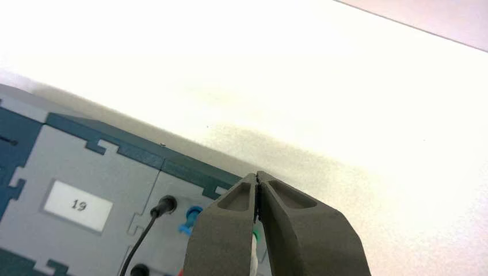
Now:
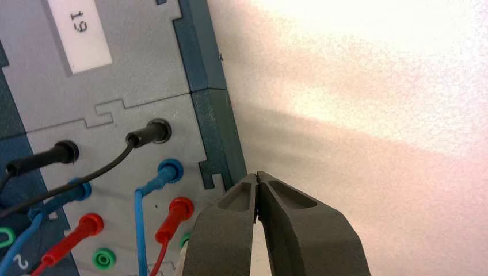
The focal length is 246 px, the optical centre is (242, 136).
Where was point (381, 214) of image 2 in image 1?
out of view
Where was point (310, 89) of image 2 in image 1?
hidden
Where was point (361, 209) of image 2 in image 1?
out of view
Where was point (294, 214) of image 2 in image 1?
on the gripper
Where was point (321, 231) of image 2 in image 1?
on the gripper
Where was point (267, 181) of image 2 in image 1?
on the gripper
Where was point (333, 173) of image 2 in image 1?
out of view
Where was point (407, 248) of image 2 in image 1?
out of view
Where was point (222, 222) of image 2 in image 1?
on the gripper
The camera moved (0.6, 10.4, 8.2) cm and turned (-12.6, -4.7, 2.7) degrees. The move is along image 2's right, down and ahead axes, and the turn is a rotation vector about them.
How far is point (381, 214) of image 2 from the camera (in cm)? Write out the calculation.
Match in image 1: out of view, so can't triangulate
Depth by eye ≈ 21.9 cm
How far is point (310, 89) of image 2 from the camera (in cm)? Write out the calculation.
Match in image 1: hidden, so can't triangulate
Depth by eye ≈ 20.5 cm
